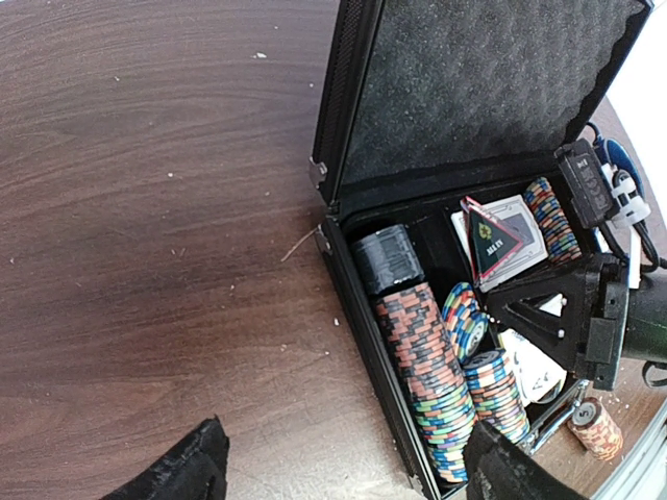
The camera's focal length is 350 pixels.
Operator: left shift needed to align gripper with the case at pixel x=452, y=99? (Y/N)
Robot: N.
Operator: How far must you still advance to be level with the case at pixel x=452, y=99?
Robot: Roughly 16.3 centimeters.
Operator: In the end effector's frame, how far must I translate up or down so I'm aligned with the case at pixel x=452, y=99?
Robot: Up 9.7 centimeters.
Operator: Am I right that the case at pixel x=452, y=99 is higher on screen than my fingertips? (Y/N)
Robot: Y.
